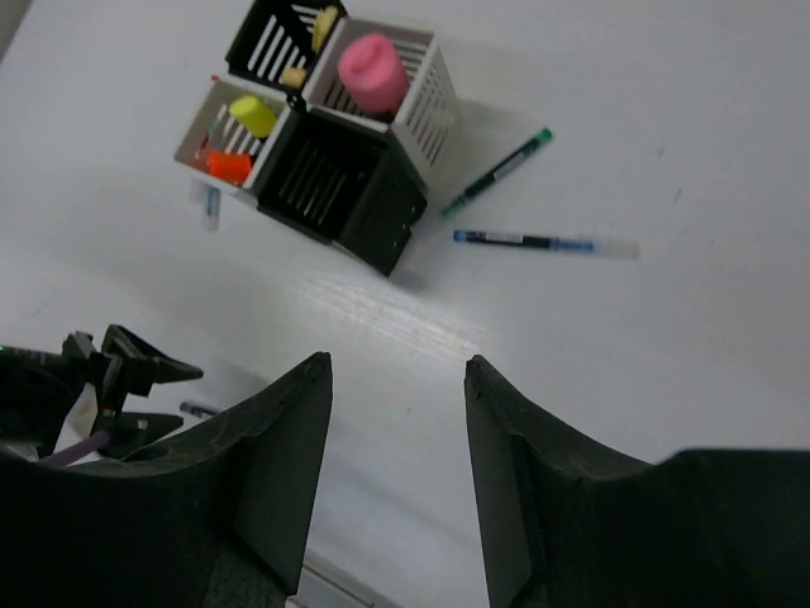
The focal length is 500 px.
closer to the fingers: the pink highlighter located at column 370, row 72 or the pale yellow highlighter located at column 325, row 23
pink highlighter

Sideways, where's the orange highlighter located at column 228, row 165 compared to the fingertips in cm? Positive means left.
15.2

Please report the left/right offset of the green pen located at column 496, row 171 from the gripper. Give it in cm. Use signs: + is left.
-7.1

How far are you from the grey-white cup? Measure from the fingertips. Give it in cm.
33.7

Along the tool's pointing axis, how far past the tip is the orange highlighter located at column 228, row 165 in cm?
26.7

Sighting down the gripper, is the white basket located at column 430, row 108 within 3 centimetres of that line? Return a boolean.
false

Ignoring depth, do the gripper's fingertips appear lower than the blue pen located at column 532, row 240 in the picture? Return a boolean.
true

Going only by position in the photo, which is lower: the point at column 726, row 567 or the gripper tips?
the point at column 726, row 567

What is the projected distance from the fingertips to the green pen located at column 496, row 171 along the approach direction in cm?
26.9

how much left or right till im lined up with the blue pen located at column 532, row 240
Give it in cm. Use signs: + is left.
-9.7

